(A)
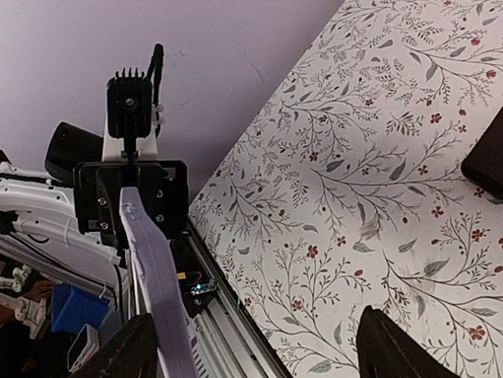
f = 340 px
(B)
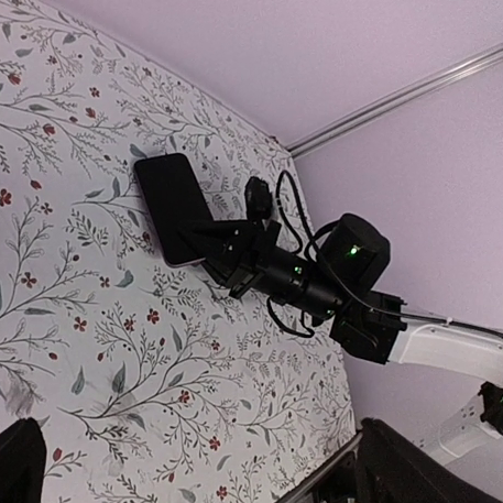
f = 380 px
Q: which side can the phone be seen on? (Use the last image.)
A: left
